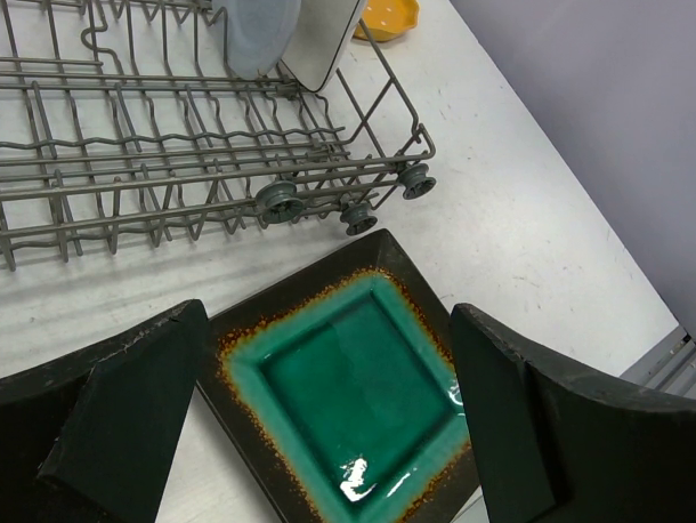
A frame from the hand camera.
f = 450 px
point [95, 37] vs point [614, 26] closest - point [95, 37]
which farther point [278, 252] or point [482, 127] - point [482, 127]
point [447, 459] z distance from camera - 0.339 meters
